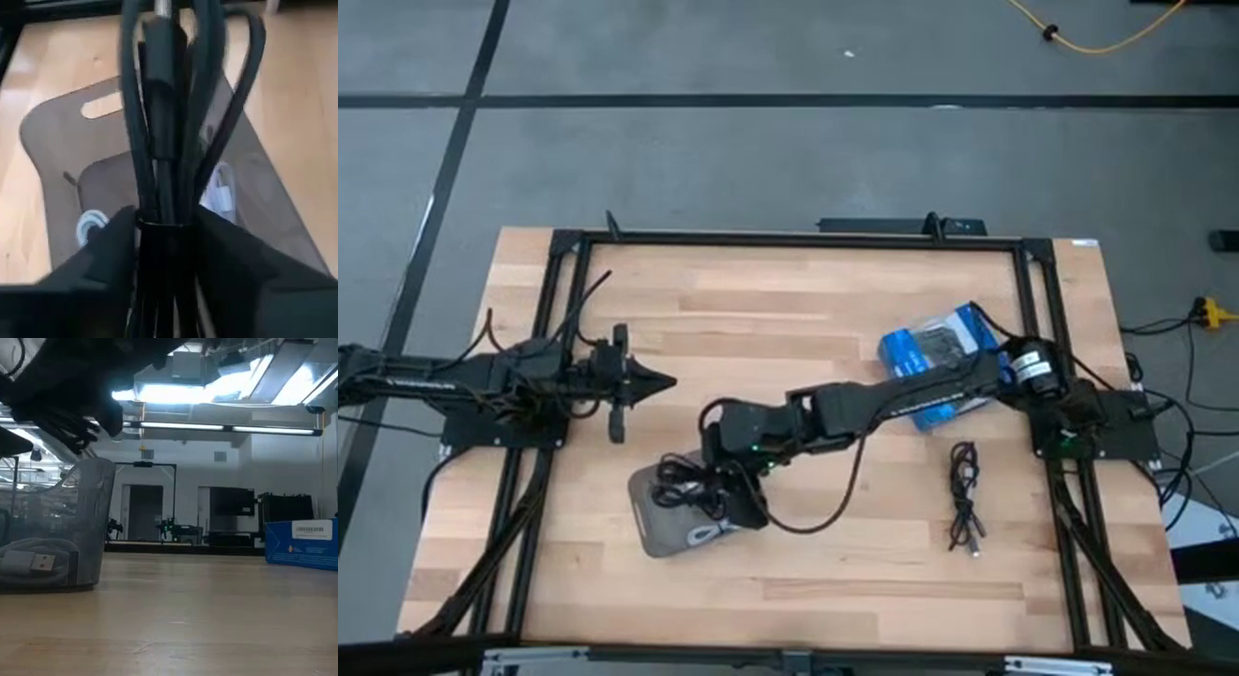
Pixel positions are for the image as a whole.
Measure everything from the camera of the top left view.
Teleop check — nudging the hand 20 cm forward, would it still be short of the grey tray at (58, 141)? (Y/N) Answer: N.
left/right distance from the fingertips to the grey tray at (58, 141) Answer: From here, 7.1 cm to the left.
